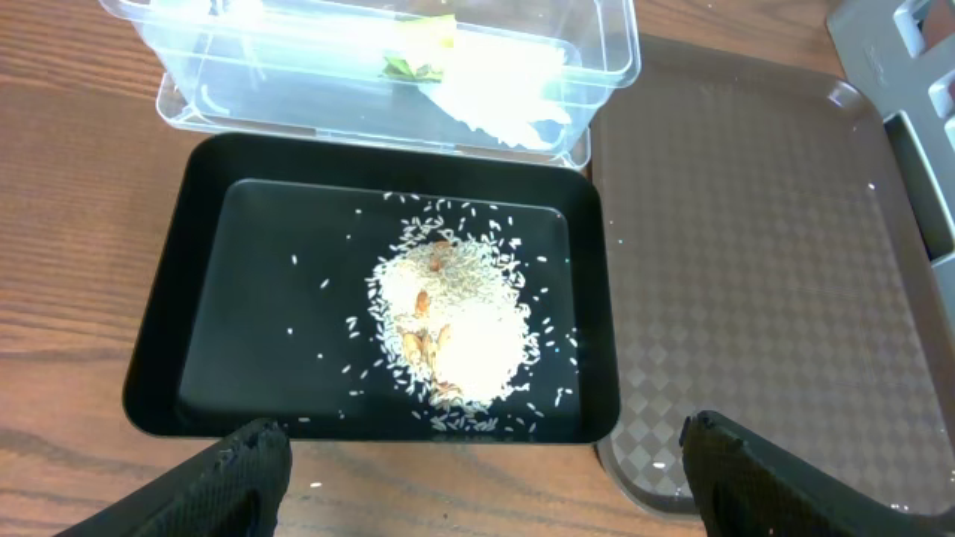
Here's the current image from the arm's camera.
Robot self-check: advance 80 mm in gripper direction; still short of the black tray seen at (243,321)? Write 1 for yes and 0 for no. 1
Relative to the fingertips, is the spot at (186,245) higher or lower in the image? The spot at (186,245) is higher in the image.
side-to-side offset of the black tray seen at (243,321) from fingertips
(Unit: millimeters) Estimate: 149 mm left.
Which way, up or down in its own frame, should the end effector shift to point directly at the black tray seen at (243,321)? Move the gripper down.
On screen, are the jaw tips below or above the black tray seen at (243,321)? The jaw tips appear below the black tray seen at (243,321) in the picture.
